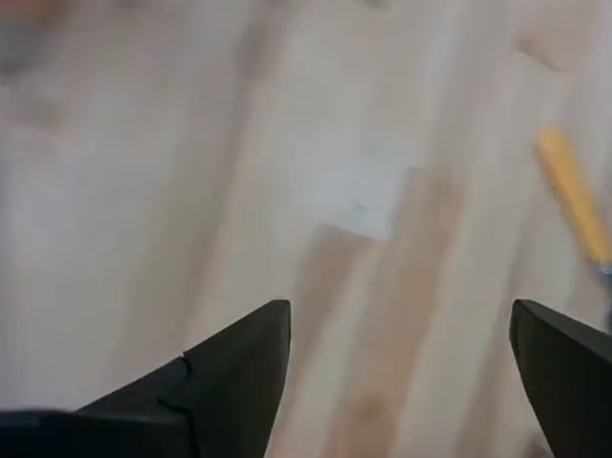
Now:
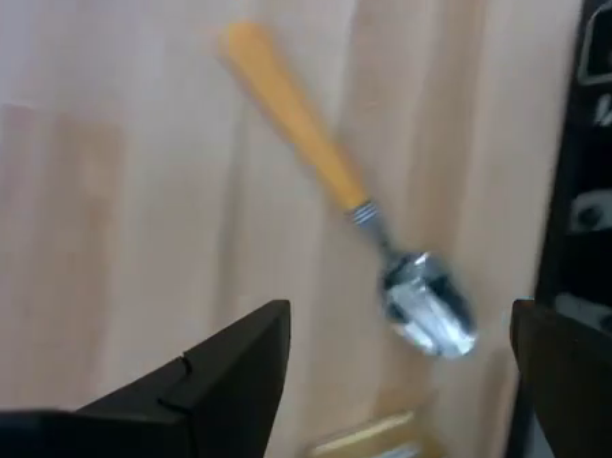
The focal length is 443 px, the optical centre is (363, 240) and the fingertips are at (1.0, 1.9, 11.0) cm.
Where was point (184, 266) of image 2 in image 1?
[484, 285]
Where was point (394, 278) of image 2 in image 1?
out of view
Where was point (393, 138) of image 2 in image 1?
out of view
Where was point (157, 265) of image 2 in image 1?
[469, 281]
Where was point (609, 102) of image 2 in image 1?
out of view
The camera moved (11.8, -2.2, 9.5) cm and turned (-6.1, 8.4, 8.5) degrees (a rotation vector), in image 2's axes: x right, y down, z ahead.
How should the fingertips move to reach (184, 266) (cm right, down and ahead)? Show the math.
Same point in image 1: (484, 285)
Lens distortion: small
Without the rotation = (484, 285) rotated by (6.1, -8.4, -8.5) degrees = (418, 224)
Disparity in x = 418 - 184 = 234 px
Pixels from centre = 418 - 363 = 55 px
Depth = (focal length * move right - pixels from centre * move ahead) / disparity = (443 * 11.8 - 55 * 9.5) / 234 = (5227.4 - 522.5) / 234 = 4704.9 / 234 = 20.1 cm
Right of the camera = (x - centre x) * depth / focal length = (184 - 363) * 20.1 / 443 = -8.1 cm
Down from the camera = (y - centre y) * depth / focal length = (266 - 240) * 20.1 / 443 = 1.2 cm
From the fingertips = (right, down, depth) - fingertips = (-8.1, 1.2, 20.1) - (1.0, 1.9, 11.0) = (-9.1, -0.7, 9.1) cm
Would the fingertips close on that exact spot? no
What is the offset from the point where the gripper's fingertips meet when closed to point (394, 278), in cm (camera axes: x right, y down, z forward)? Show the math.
Same point in image 1: out of view, so can't triangulate
Depth by eye ~ 22.6 cm
Right of the camera = (x - centre x) * depth / focal length = (394 - 363) * 22.6 / 443 = 1.6 cm
Down from the camera = (y - centre y) * depth / focal length = (278 - 240) * 22.6 / 443 = 1.9 cm
From the fingertips = (right, down, depth) - fingertips = (1.6, 1.9, 22.6) - (1.0, 1.9, 11.0) = (0.6, 0.0, 11.6) cm
Would the fingertips close on that exact spot? no
